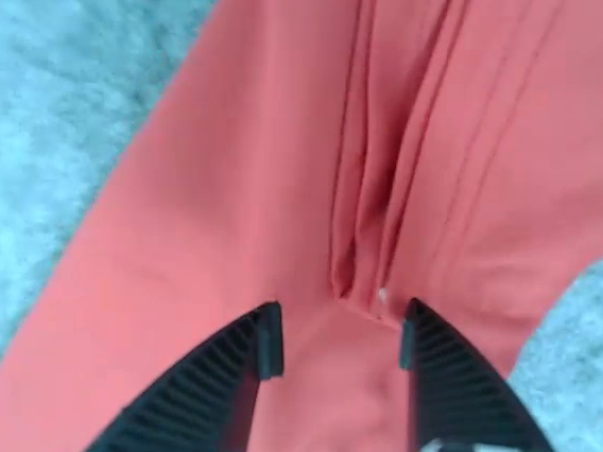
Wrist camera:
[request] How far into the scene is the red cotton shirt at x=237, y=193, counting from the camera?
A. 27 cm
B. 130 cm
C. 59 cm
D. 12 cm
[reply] D
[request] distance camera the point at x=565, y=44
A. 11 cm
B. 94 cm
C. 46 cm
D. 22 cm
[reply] A
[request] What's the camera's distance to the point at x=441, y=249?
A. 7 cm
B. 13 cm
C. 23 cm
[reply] B
